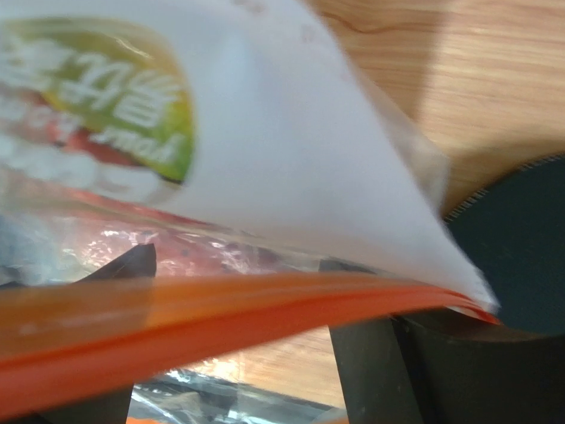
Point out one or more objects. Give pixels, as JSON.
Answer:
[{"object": "zip strip", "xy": [86, 341]}]

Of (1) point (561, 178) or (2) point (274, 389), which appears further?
(2) point (274, 389)

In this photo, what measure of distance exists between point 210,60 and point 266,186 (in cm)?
5.2

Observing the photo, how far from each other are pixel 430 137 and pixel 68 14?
0.496 ft

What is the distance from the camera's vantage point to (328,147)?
0.482ft

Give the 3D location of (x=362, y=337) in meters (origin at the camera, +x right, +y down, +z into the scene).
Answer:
(0.020, 0.032, 0.101)

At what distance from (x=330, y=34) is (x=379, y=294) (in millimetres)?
100

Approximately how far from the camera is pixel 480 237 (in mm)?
170

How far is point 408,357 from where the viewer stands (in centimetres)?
7.3

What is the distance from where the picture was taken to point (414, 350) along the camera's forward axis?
7.1 centimetres

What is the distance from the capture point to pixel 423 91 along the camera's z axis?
0.156 m

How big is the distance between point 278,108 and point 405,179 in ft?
0.189

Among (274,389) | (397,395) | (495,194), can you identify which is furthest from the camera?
(274,389)

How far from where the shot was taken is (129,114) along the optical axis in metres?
0.142

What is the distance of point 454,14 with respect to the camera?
0.140m

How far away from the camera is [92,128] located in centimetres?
14.0

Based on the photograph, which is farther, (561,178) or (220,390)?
(220,390)

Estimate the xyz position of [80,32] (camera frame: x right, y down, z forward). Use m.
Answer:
(-0.077, -0.068, 0.137)
